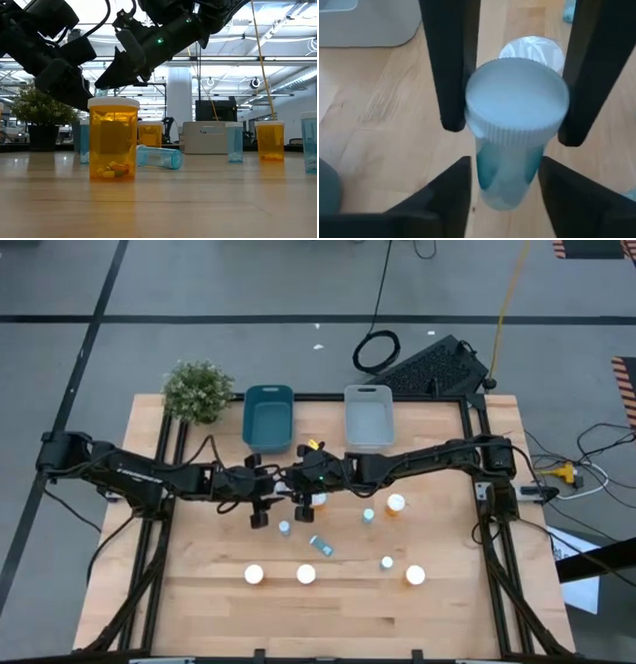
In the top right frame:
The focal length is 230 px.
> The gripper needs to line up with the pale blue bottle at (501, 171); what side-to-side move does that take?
left 0.005 m
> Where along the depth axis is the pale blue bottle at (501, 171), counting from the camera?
0.073 m
